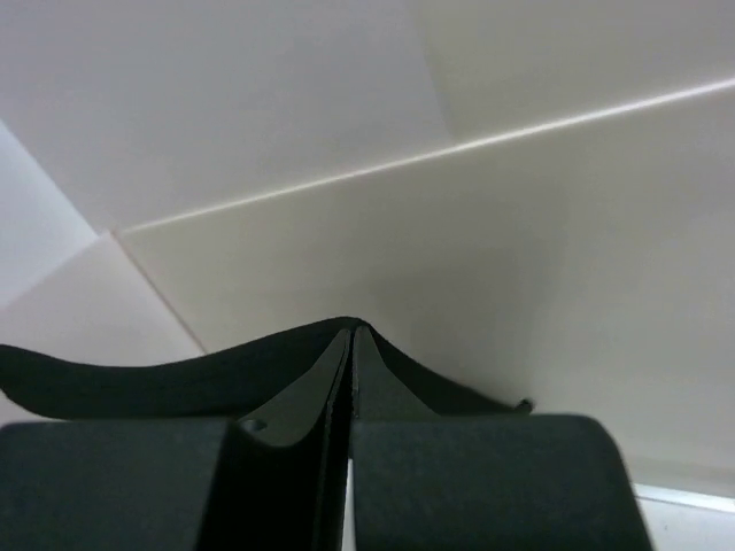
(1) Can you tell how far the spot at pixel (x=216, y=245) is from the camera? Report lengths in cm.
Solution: Approximately 70 centimeters
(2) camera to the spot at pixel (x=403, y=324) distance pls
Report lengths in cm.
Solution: Approximately 62 centimeters
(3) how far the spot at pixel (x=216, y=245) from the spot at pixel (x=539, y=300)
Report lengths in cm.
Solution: Approximately 48 centimeters
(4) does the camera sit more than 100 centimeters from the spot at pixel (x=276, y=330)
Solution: Nope
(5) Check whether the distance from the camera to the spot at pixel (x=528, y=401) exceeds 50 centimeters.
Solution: Yep
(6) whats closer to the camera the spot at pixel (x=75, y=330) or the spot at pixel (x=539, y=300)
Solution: The spot at pixel (x=539, y=300)
